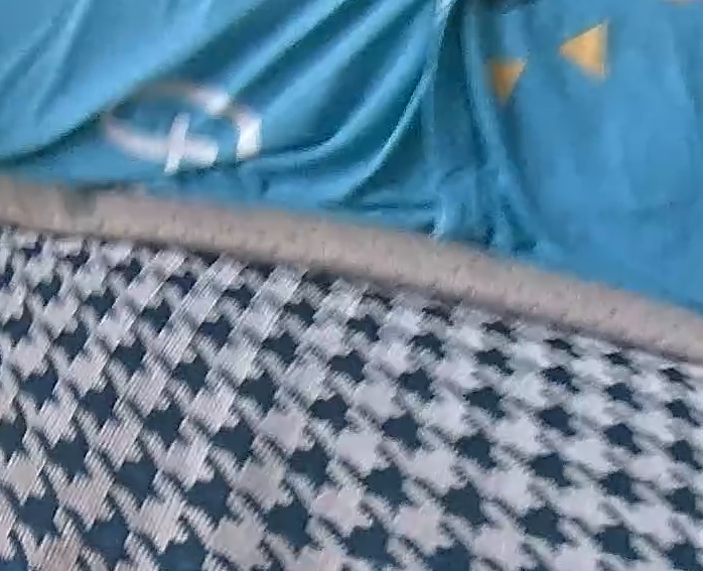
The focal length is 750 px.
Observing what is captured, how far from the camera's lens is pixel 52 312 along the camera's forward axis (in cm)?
26.8

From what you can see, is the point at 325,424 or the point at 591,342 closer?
the point at 325,424

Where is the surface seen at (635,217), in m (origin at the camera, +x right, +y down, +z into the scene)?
(0.114, -0.031, 0.292)

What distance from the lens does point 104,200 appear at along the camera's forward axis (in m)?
0.319

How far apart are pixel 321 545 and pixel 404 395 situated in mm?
65

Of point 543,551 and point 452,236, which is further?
point 452,236

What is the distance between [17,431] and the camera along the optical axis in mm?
225

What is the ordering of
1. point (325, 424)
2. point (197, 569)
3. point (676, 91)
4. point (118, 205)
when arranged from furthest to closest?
1. point (118, 205)
2. point (676, 91)
3. point (325, 424)
4. point (197, 569)

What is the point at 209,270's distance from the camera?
297 millimetres

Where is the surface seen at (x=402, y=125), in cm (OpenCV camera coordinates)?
(1.8, -6.4, 29.5)

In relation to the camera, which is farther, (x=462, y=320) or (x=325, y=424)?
(x=462, y=320)

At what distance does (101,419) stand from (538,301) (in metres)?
0.170

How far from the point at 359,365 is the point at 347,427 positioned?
1.13 inches

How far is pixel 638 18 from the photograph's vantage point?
0.884 feet

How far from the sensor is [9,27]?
315 mm

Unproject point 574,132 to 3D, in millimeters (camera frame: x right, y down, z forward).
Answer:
(86, -64, 287)

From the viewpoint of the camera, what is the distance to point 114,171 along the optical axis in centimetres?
32.5

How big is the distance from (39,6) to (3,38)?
0.025 meters

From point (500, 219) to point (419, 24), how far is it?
0.285 feet

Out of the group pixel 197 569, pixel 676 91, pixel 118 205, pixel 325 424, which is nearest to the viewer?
pixel 197 569

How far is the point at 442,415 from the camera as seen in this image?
24.6 cm

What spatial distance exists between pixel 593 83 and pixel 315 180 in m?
0.119

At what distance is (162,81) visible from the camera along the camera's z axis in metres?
0.309
